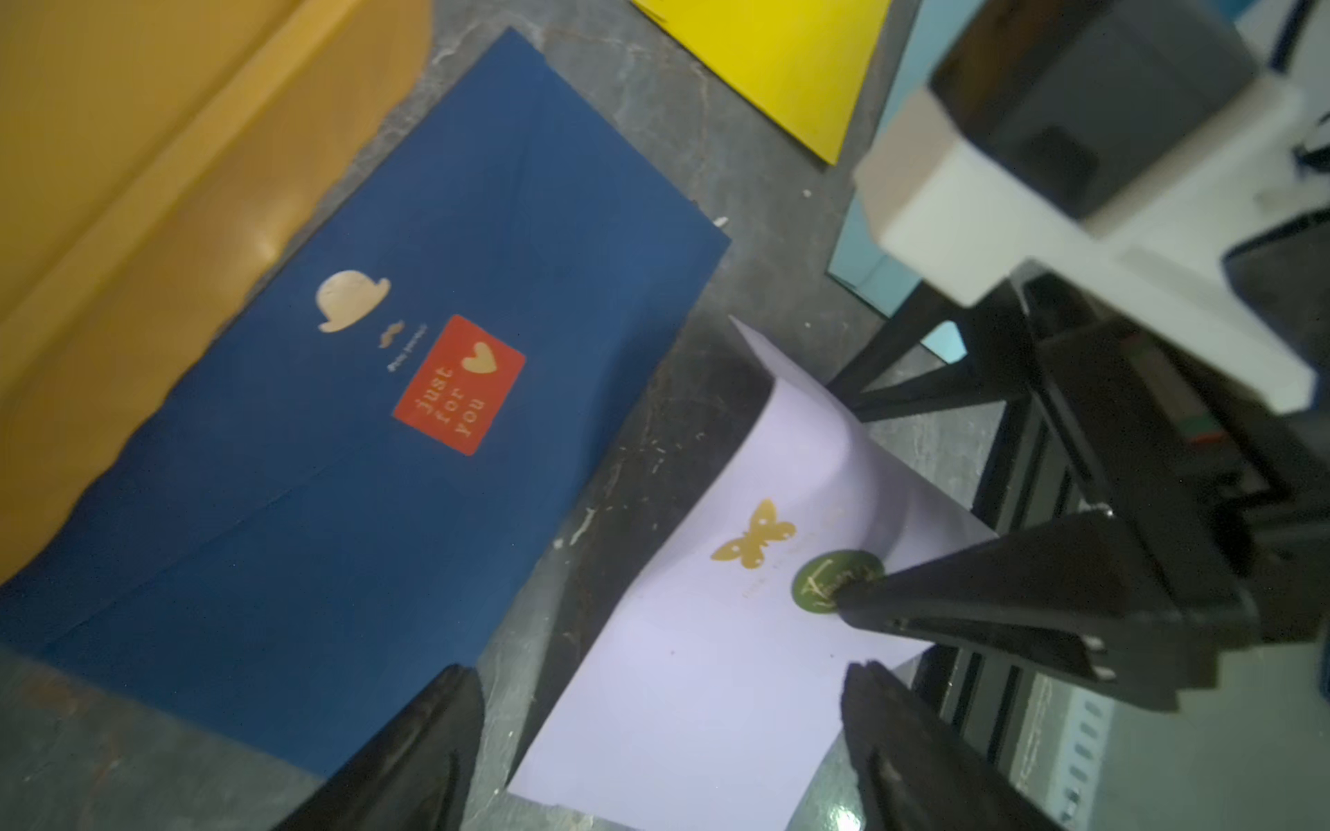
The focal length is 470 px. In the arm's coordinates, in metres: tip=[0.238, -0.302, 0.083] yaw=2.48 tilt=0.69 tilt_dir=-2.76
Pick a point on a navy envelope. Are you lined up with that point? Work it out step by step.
Navy envelope: at (288, 558)
Where the gripper would land if lowered vertically: (581, 594)
Gap right in the image ~ -0.085 m
Gap up in the image ~ 0.016 m
Image right, in the arm's axes = (cos(yaw), sin(yaw)) = (cos(2.48), sin(2.48)) = (-0.789, 0.614)
Image up, in the arm's axes = (-sin(yaw), cos(yaw)) = (-0.614, -0.789)
Move = gap right * image right + gap up * image up = -0.085 * (-0.789, 0.614) + 0.016 * (-0.614, -0.789) = (0.057, -0.065) m
Target = tip + move = (0.238, -0.302) + (0.057, -0.065) = (0.295, -0.367) m
Length of the move = sqrt(0.057**2 + (-0.065)**2) = 0.086 m
Lined up (within 0.02 m)? 0.086 >= 0.02, so no
